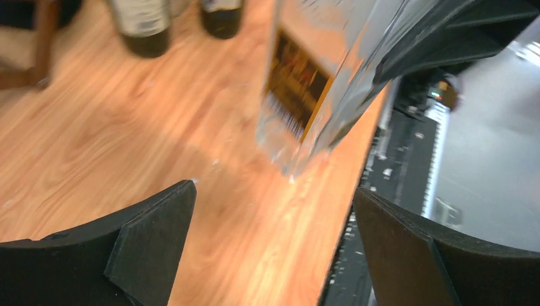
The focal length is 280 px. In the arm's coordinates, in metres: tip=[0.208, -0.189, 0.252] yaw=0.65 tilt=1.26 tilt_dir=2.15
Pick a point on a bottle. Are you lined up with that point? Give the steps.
Bottle: pixel (214, 16)
Where the gripper would land if it went straight down: (234, 233)
Gap right in the picture ≈ -0.057 m
Gap up in the picture ≈ 0.310 m
Picture right, in the arm's axes = (cos(yaw), sin(yaw)) = (cos(0.65), sin(0.65)) = (0.796, 0.605)
Picture up, in the arm's axes = (-sin(yaw), cos(yaw)) = (-0.605, 0.796)
Move = gap right × picture right + gap up × picture up = -0.057 × (0.796, 0.605) + 0.310 × (-0.605, 0.796) = (-0.233, 0.212) m
Target = tip + move = (0.208, -0.189) + (-0.233, 0.212) = (-0.025, 0.023) m
Length of the move = √((-0.233)² + 0.212²) = 0.315 m
Lined up (within 0.02 m)? 0.315 ≥ 0.02, so no
